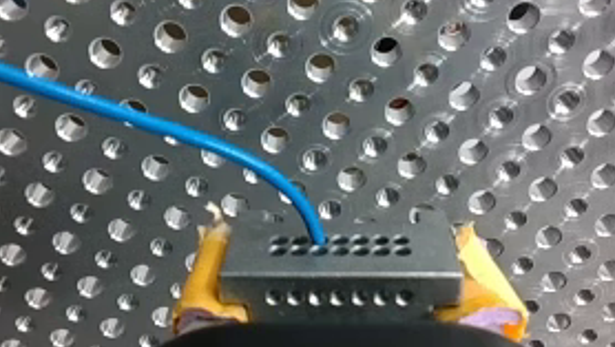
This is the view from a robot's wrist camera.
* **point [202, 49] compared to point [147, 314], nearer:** point [202, 49]
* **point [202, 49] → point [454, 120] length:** 80 millimetres
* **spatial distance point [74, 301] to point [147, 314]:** 26 millimetres
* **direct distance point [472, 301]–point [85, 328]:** 180 millimetres
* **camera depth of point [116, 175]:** 218 millimetres
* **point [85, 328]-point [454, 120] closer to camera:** point [454, 120]
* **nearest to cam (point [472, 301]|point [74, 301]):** point [472, 301]
